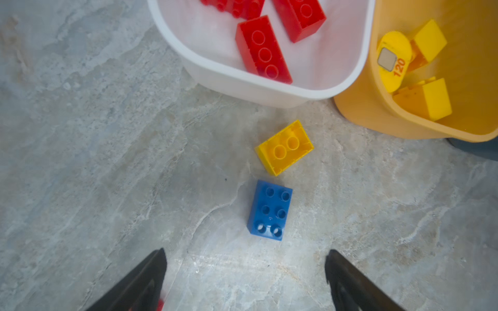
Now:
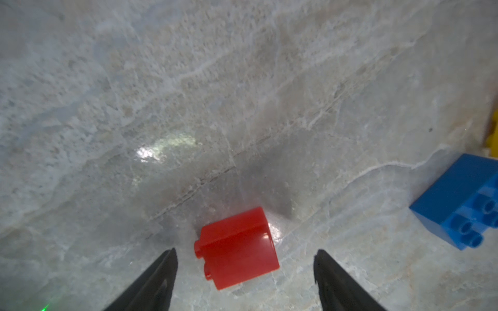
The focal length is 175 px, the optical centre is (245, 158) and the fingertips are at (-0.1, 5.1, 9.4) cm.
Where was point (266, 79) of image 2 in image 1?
[108, 207]
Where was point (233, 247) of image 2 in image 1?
out of view
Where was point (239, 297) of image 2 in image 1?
out of view
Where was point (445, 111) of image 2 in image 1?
[227, 167]
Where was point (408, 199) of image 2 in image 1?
[243, 222]
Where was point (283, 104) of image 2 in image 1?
[125, 214]
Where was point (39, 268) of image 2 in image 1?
out of view
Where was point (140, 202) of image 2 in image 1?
out of view
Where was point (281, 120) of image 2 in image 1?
[127, 223]
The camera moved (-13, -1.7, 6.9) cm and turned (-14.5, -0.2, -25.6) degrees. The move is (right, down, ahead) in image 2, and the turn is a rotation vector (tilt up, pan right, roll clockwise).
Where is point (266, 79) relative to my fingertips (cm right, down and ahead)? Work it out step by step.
Match in image 1: (108, 207)
Lens distortion: small
Corrected for the turn = (108, 207) rotated by (14.5, 0.2, 25.6) degrees = (110, 100)
Disparity in x = 110 - 266 = -156 px
Pixels from centre = 110 - 245 = -135 px
Depth = (focal length × move right - pixels from centre × move ahead) / disparity = (175 × (-13) - (-135) × 6.9) / (-156) = (-2275 - (-931.5)) / (-156) = -1343.5 / (-156) = 8.6 cm
Right of the camera ≈ 1.1 cm
Down from the camera ≈ -3.7 cm
From the fingertips = (right, down, depth) - fingertips = (1.1, -3.7, 8.6) - (-0.1, 5.1, 9.4) = (1.2, -8.8, -0.8) cm
Would closing now pinch that exact spot? no
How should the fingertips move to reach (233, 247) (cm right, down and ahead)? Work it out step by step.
Match in image 1: out of view, so can't triangulate
Depth by eye ≈ 9.4 cm
Right of the camera ≈ -0.6 cm
Down from the camera ≈ 4.4 cm
From the fingertips = (right, down, depth) - fingertips = (-0.6, 4.4, 9.4) - (-0.1, 5.1, 9.4) = (-0.5, -0.7, 0.0) cm
Would closing now pinch that exact spot? yes
